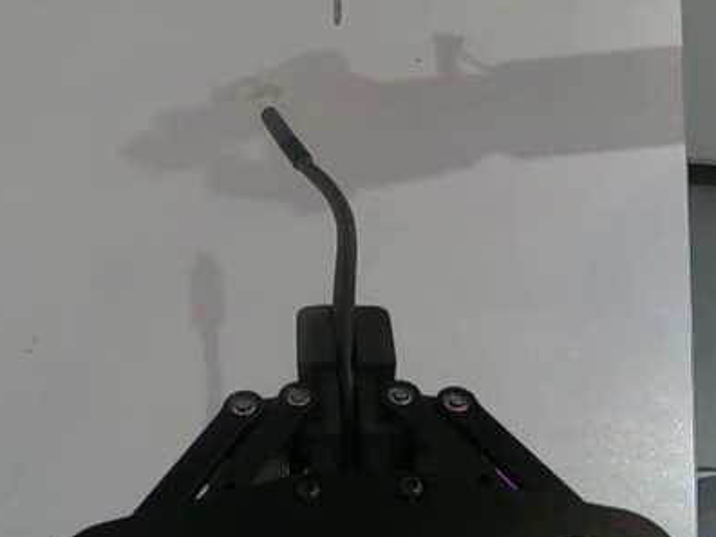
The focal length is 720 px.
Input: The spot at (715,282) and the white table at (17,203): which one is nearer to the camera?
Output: the white table at (17,203)
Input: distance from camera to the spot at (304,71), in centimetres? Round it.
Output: 45 centimetres
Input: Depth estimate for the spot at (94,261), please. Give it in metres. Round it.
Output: 0.38 metres
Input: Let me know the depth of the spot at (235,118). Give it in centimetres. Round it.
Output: 43 centimetres
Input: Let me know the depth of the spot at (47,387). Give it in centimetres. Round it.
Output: 34 centimetres
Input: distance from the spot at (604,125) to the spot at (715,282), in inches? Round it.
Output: 40 inches
